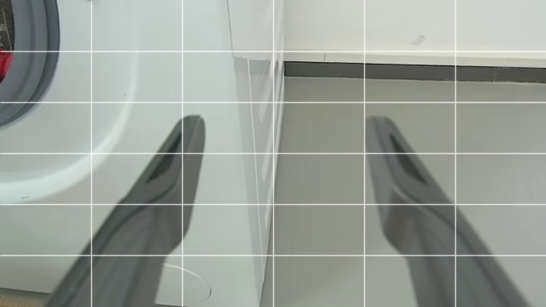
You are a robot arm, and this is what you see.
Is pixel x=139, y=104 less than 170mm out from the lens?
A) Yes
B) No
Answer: B)
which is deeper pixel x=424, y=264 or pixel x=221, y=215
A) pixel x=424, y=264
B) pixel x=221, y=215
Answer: B)
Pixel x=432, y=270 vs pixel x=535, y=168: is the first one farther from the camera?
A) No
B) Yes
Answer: A)
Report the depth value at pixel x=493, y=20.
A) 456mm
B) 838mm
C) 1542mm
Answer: B)
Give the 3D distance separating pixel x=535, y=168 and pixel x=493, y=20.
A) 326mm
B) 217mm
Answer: A)
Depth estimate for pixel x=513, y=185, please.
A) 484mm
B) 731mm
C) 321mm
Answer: B)
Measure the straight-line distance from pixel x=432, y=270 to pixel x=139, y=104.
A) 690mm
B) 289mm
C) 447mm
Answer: B)
